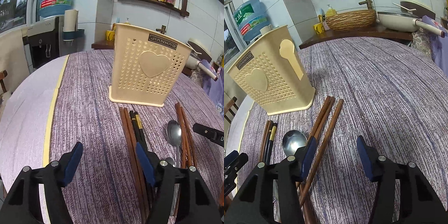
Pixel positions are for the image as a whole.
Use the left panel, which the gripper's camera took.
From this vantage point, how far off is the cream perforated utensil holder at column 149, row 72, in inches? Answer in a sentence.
The range from the camera to the cream perforated utensil holder at column 149, row 72 is 6.6 inches.

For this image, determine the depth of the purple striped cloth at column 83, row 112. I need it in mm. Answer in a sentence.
From where the picture was taken, the purple striped cloth at column 83, row 112 is about 191 millimeters away.

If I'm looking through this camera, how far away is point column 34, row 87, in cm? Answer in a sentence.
Measured from the camera, point column 34, row 87 is 22.9 centimeters away.

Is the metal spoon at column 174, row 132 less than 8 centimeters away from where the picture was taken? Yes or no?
No

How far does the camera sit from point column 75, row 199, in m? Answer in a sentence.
Point column 75, row 199 is at a depth of 0.092 meters.

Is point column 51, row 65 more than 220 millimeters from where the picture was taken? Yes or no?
Yes

